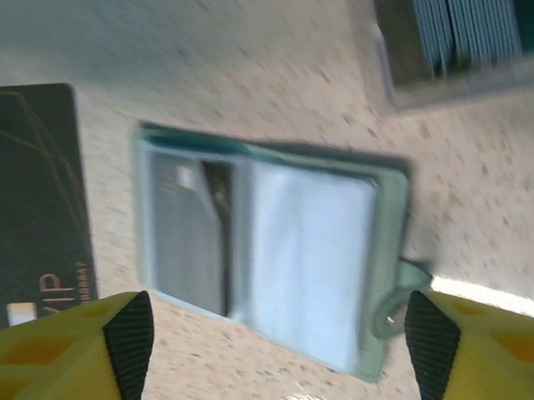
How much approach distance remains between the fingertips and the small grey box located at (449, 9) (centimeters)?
7.9
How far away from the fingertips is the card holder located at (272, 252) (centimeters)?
9.3
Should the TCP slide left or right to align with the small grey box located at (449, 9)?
right
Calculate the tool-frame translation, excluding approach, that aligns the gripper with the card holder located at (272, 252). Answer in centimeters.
left by 0.2, down by 4.6
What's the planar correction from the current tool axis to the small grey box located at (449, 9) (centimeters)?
right by 6.1, up by 6.3
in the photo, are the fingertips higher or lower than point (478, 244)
lower
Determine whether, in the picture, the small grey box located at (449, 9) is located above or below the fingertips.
above
